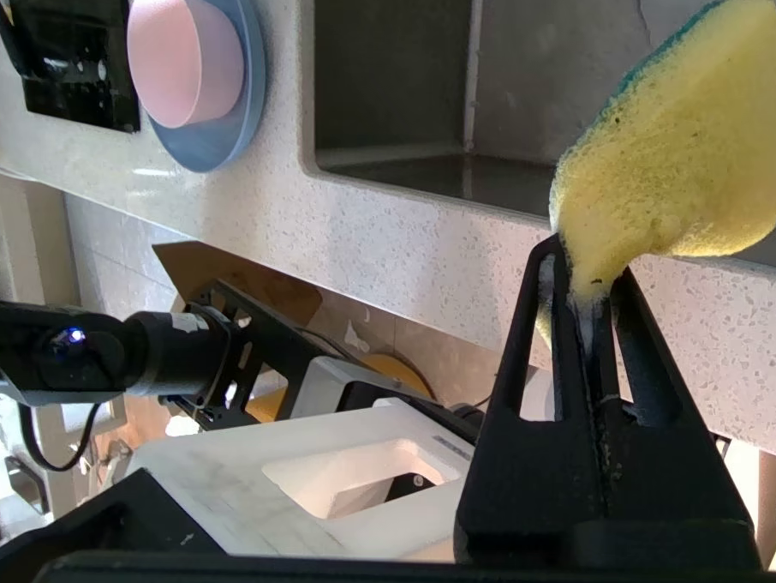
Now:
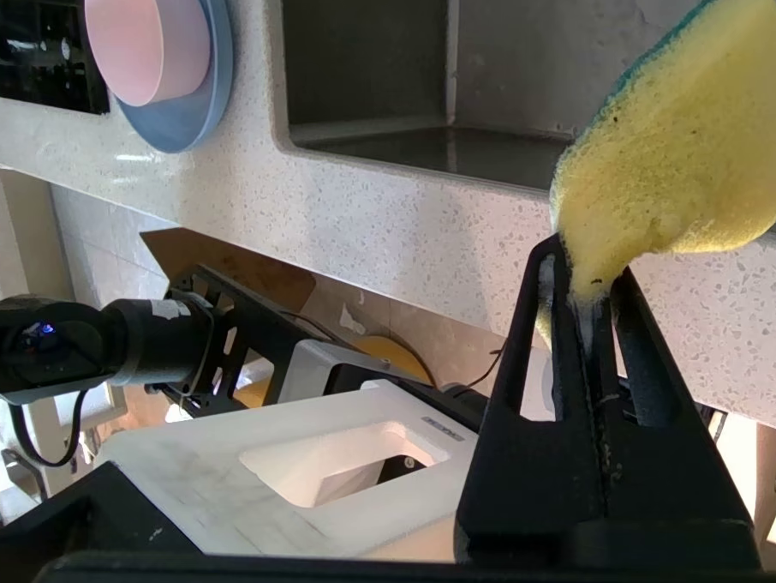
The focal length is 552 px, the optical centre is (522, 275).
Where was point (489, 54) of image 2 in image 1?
[507, 86]
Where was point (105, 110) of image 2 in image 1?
[136, 128]
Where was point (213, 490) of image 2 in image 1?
[239, 500]
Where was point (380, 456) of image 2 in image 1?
[391, 473]
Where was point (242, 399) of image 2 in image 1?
[253, 413]
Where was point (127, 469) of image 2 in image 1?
[159, 476]
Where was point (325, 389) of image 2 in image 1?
[338, 406]
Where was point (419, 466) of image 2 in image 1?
[428, 484]
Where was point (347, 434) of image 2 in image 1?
[362, 450]
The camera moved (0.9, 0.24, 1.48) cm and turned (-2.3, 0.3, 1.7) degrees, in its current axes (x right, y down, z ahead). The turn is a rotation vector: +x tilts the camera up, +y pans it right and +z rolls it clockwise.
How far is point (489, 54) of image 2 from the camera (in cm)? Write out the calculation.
In image 1: (507, 86)
Lens distortion: small
Corrected for the turn = (507, 86) rotated by (2.3, -0.3, -1.7) degrees = (498, 61)
Shift in x = 498 - 489 = 9 px, too small to triangulate
Depth ≈ 58.3 cm
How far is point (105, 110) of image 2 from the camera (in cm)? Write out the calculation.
In image 1: (136, 128)
Lens distortion: small
Corrected for the turn = (136, 128) rotated by (2.3, -0.3, -1.7) degrees = (123, 115)
Shift in x = 123 - 105 = 18 px
Pixels from centre = 123 - 522 = -399 px
Depth = (focal length × move right - pixels from centre × move ahead) / shift = (552 × 0.9 - (-399) × 1.48) / 18 = (496.8 - (-590.52)) / 18 = 1087.32 / 18 = 60.4 cm
